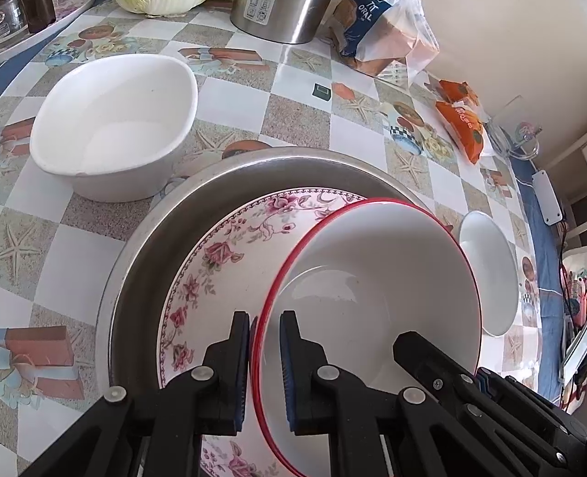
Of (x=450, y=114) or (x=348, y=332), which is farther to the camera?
(x=450, y=114)

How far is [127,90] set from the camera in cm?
16.8

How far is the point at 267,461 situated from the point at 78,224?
7.73 inches

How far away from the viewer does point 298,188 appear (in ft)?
0.507

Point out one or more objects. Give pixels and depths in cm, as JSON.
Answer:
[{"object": "floral plate", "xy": [218, 281], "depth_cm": 14.0}, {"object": "red-rimmed bowl", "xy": [374, 299], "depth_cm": 15.7}, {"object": "steel basin", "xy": [136, 263], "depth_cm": 11.1}]

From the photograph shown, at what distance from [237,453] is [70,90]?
255 millimetres

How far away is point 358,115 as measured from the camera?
0.959ft

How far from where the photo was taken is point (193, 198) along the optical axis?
131 millimetres

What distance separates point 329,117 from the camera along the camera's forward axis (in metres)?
0.274

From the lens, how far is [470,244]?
0.241 meters

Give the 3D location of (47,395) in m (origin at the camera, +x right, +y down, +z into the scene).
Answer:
(-0.157, 0.103, 0.108)

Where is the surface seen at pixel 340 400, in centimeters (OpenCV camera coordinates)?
(1.4, 4.3, 6.6)

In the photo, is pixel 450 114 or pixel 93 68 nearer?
pixel 93 68

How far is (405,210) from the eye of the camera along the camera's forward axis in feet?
0.378

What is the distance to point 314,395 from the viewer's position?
0.072m

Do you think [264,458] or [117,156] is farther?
[117,156]

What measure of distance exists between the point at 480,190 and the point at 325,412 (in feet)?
1.308

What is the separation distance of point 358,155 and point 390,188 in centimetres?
10.1
